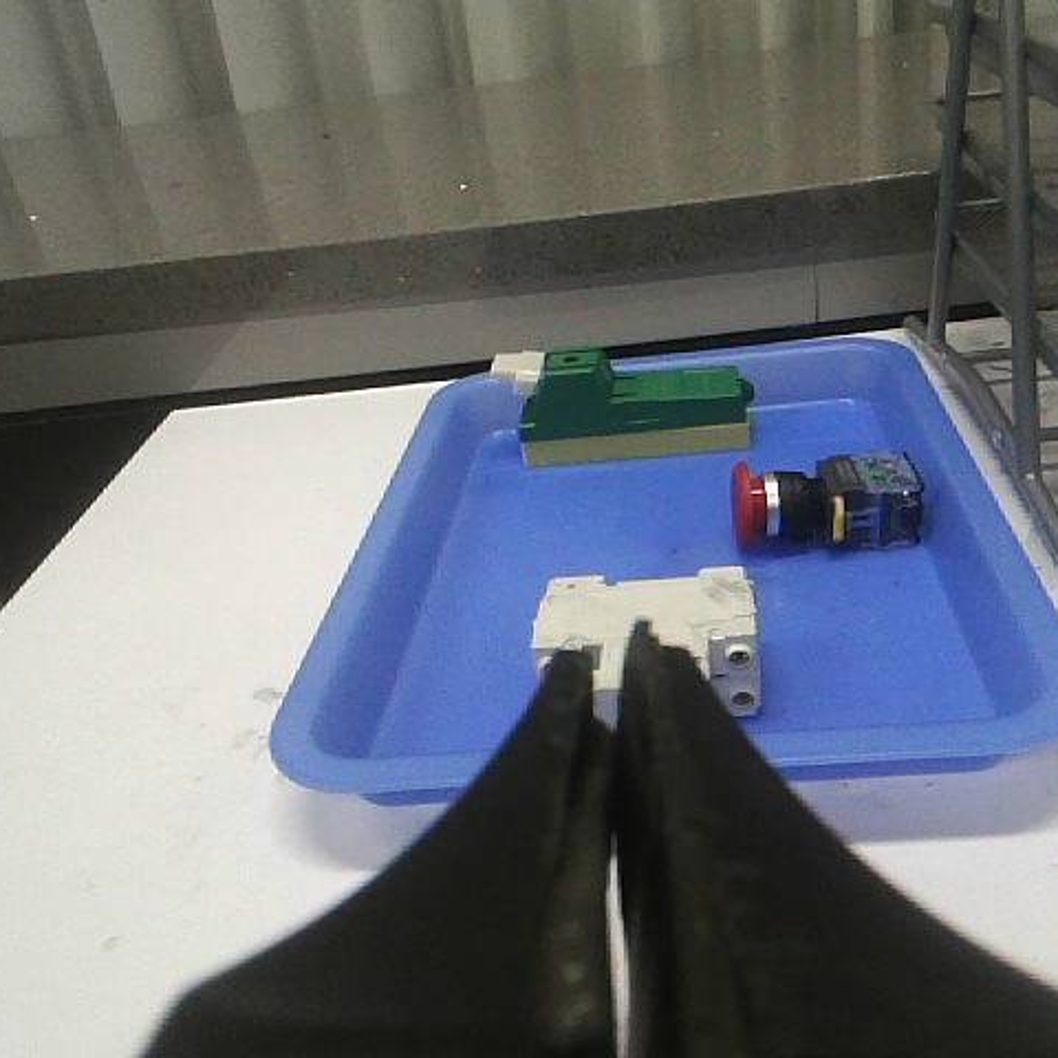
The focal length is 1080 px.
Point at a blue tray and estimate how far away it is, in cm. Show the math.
Position in the image: (915, 660)
Endpoints: (339, 587), (1019, 546)
Apparent size = √((1019 − 339)² + (587 − 546)²) = 681 px
True size ≈ 26.0 cm
Distance from the camera = focal length × true size / apparent size = 1080 × 26.0 / 681 = 41.2 cm
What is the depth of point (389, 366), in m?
0.702
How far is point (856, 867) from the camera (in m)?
0.076
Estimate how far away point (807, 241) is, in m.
0.661
